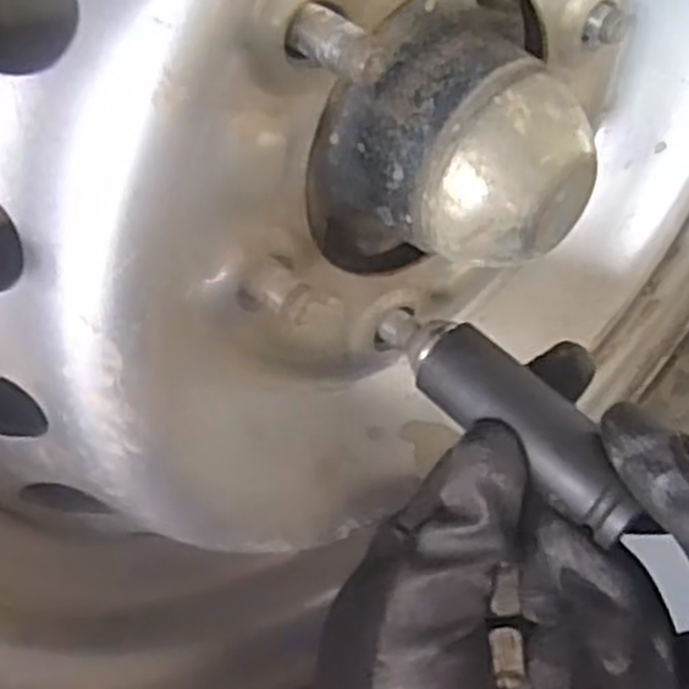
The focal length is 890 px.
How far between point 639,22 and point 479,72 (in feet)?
0.329

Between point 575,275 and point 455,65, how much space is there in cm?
13.5

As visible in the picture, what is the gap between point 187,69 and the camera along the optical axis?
150mm

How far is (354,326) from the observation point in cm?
28.9

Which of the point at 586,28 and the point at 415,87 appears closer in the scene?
the point at 415,87

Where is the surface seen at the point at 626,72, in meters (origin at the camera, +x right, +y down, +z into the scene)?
(0.101, -0.098, 0.307)

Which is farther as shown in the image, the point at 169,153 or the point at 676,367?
the point at 676,367

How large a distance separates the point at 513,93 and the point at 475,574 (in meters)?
0.139

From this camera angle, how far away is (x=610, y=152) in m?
0.323

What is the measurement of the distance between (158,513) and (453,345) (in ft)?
0.362

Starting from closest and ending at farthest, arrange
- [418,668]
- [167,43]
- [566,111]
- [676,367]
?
1. [167,43]
2. [566,111]
3. [418,668]
4. [676,367]

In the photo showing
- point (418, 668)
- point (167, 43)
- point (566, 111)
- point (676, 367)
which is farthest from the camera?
point (676, 367)

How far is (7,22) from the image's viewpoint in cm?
16.5

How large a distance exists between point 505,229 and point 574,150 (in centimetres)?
2.8

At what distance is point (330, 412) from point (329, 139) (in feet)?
0.307

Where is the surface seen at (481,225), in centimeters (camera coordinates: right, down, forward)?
(3.6, -3.2, 23.3)

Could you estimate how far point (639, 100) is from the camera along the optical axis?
1.027 ft

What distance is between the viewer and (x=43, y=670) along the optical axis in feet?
0.805

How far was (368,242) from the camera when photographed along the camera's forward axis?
28.3 cm

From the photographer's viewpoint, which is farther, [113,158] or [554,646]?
[554,646]

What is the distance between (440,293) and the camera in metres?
0.314

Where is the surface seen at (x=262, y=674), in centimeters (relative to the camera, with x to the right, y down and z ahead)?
(-2.6, 10.7, 31.0)

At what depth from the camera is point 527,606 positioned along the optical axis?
286 millimetres
